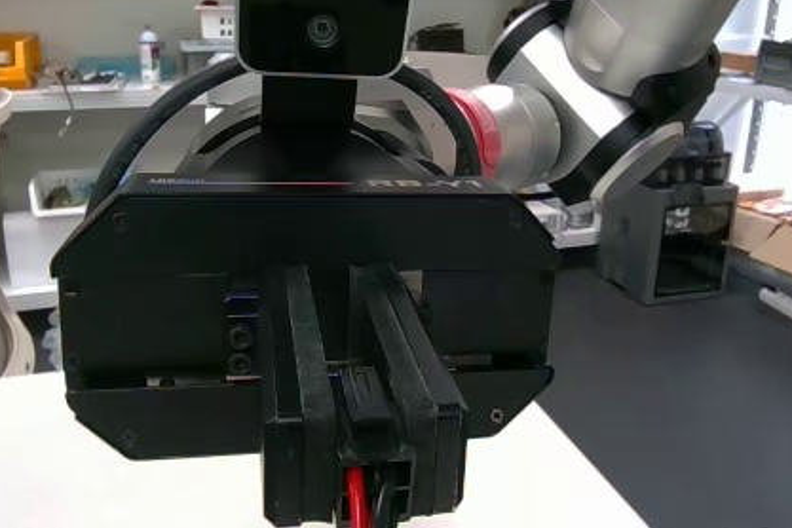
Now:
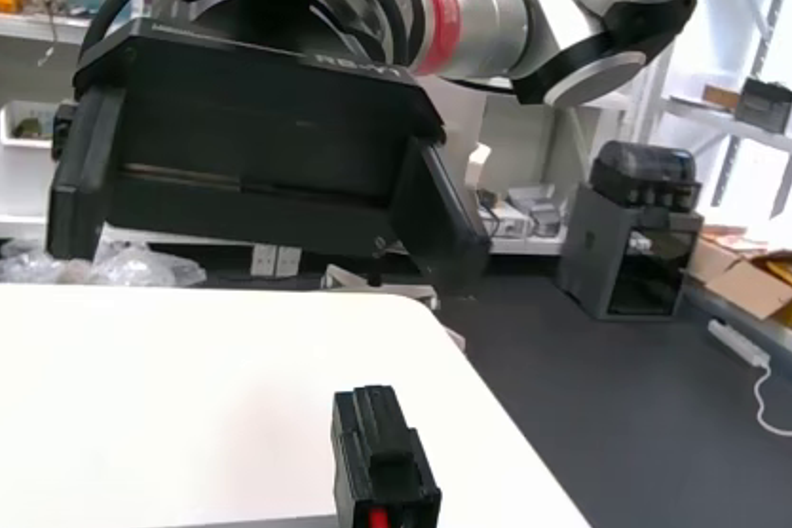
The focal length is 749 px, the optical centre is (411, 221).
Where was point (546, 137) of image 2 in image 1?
hidden
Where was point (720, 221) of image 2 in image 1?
[755, 186]
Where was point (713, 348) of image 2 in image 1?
[766, 317]
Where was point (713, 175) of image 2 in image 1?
[741, 141]
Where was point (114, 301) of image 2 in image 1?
hidden
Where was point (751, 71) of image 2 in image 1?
[764, 31]
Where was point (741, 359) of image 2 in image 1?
out of view
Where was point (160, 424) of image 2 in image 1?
[226, 499]
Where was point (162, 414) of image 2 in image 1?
[227, 488]
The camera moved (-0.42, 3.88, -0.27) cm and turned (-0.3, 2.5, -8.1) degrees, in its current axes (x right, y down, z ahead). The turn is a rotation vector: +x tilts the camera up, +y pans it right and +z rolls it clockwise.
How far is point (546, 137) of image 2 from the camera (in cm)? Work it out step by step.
Match in image 1: hidden, so can't triangulate
Depth by eye ≈ 348.2 cm
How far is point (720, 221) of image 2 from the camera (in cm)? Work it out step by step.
Match in image 1: (755, 186)
Lens distortion: small
Without the rotation = (755, 186) rotated by (0.3, -2.5, 8.1) degrees = (718, 228)
Parallax in y = 228 - 221 = 7 px, too small to triangulate
Depth by eye ≈ 349.0 cm
